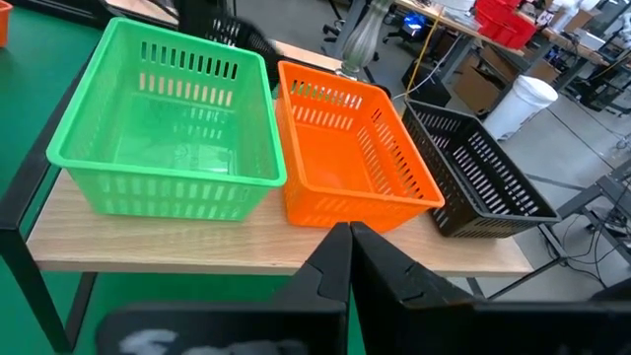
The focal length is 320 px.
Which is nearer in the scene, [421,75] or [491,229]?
[491,229]

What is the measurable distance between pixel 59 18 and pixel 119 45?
451 millimetres

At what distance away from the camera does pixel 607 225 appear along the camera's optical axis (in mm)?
2278

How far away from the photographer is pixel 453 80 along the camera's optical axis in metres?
3.550

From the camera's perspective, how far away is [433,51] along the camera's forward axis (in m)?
3.531

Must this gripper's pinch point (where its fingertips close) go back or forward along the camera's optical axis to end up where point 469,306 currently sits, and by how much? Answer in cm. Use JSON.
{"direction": "back", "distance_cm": 7.2}

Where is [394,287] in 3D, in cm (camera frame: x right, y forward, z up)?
(1.5, 6.3, -2.1)

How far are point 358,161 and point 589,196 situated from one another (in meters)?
2.658

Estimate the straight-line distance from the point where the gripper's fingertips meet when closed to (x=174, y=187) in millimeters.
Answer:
105

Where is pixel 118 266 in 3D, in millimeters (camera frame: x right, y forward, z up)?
(-109, 174, -48)

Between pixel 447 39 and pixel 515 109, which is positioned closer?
pixel 515 109

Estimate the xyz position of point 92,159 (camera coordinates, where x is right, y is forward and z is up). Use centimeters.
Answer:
(-13.0, 18.3, 1.2)

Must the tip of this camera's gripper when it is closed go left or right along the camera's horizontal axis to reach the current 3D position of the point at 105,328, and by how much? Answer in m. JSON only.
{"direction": "left", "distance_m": 0.034}

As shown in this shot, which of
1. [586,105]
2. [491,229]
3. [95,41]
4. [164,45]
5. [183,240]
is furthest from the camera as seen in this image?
[586,105]

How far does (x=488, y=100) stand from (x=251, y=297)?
3.582m

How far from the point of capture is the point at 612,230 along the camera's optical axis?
2.239 meters

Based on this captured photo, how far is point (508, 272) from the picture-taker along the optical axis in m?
0.296

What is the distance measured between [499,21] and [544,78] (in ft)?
2.762

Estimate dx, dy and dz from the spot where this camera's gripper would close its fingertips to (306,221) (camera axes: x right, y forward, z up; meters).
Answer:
(-0.018, 0.119, -0.011)

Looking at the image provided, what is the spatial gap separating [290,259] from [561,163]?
4.176m

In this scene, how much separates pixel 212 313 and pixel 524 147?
396.0 centimetres

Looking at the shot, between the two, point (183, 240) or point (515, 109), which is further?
point (515, 109)

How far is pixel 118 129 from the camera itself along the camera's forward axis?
0.756ft

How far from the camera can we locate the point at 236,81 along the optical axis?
27.7cm

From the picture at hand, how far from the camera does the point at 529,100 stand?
281.4cm

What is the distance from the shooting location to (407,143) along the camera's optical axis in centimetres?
26.7

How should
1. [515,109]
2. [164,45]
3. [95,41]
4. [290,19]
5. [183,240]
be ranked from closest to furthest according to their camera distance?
[183,240] → [164,45] → [95,41] → [515,109] → [290,19]
